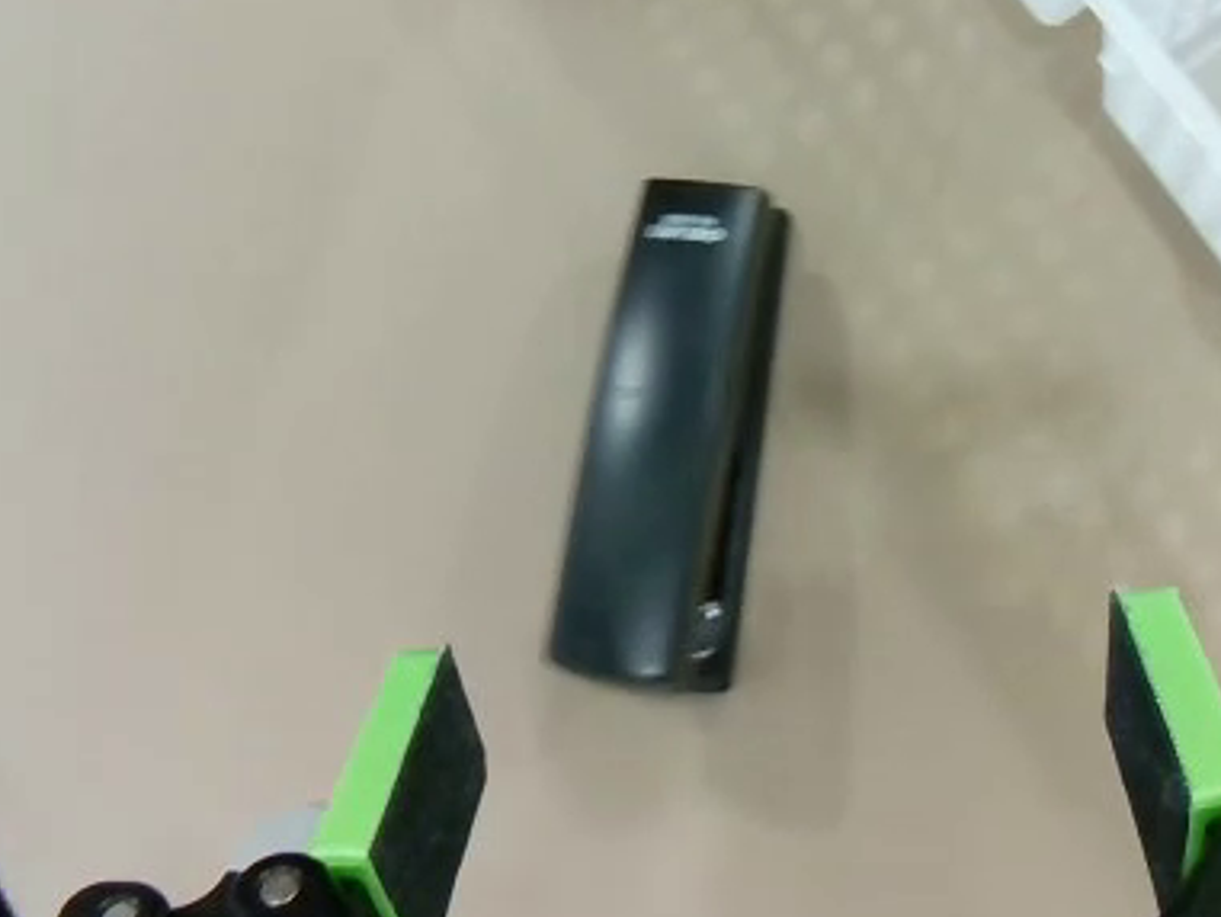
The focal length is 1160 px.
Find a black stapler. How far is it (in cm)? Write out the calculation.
Pixel: (674, 440)
Edge pixels: (637, 684), (714, 183)
Apparent size = sqrt((714 - 637)^2 + (684 - 183)^2) = 507 px
Physical size ≈ 10.9 cm
Distance from the camera = focal length * physical size / apparent size = 1160 * 10.9 / 507 = 24.9 cm
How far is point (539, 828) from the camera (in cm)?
28.2
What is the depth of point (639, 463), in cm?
23.6
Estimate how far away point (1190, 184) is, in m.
0.235
